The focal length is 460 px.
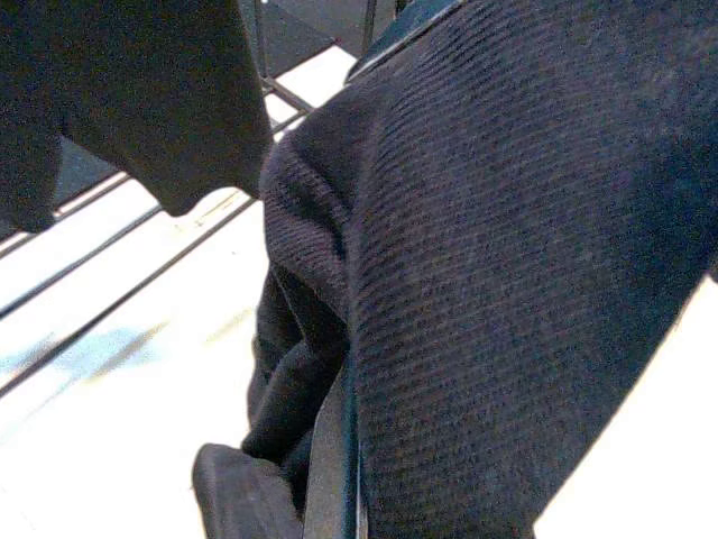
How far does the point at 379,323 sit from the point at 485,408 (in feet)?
0.06

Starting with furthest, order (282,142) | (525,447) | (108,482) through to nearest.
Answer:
(108,482) > (282,142) > (525,447)

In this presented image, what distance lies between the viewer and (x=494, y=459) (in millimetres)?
60

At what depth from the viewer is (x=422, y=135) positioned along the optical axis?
0.07 metres

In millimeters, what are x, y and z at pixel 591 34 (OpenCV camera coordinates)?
(34, -34, 66)

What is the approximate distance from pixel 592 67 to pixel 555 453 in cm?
5.5

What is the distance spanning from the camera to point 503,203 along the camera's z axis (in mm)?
65

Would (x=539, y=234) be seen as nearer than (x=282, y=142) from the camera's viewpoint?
Yes

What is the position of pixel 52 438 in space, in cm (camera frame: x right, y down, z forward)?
(-51.5, 28.6, 74.4)

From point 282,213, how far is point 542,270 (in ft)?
0.15

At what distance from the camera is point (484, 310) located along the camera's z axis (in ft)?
0.20

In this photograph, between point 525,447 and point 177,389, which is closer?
point 525,447

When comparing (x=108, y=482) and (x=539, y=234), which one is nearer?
(x=539, y=234)

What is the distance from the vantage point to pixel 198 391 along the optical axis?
2.686 feet

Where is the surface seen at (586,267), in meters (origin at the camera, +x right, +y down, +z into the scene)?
(0.032, 0.000, 0.065)

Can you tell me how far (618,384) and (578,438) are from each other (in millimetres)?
10

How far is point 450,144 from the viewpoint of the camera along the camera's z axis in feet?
0.22

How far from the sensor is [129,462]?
74.6 centimetres

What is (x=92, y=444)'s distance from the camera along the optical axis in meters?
0.75

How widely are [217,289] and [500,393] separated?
92.1cm

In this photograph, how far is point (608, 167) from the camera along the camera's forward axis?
0.07 meters

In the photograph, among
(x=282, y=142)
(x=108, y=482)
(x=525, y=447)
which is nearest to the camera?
(x=525, y=447)
